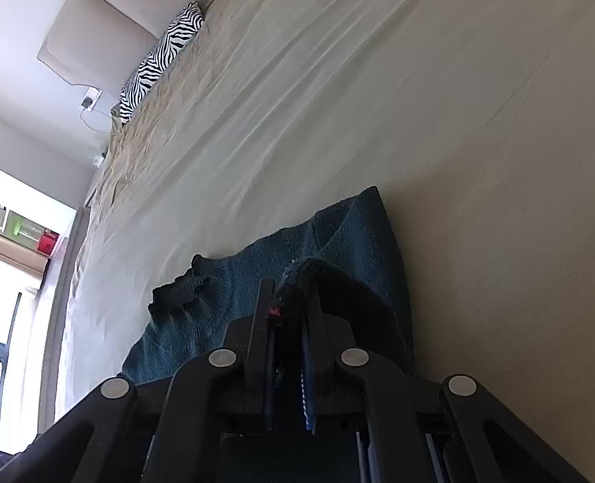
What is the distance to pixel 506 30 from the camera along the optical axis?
205mm

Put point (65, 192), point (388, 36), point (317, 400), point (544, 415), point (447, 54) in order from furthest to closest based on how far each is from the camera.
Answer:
point (65, 192), point (388, 36), point (447, 54), point (544, 415), point (317, 400)

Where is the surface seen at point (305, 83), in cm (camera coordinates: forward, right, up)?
(38.9, 1.0, 18.9)

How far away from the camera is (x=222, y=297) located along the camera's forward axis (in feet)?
1.126

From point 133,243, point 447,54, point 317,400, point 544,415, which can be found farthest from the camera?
point 133,243

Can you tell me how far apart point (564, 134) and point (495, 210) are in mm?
69

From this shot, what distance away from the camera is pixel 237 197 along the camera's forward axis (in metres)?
0.405

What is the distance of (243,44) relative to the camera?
652 millimetres

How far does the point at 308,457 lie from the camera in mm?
201

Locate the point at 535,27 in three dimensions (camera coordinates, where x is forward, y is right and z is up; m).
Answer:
(0.184, 0.187, 0.156)

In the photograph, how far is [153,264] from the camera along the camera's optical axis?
1.696 feet

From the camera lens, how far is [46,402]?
4.028 feet

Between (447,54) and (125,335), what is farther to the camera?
(125,335)

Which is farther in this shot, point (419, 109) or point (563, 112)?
point (419, 109)

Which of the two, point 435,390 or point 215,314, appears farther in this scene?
point 215,314

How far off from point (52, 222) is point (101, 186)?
1289 mm

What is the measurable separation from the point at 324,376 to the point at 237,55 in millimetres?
710

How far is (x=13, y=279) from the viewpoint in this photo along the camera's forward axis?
2.087 metres

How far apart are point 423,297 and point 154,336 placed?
1.111 feet

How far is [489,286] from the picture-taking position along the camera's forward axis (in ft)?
0.586

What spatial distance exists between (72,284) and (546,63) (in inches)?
48.75

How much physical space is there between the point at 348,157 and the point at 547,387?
0.238 metres

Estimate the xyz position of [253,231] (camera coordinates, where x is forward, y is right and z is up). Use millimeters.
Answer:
(359, -46, 10)
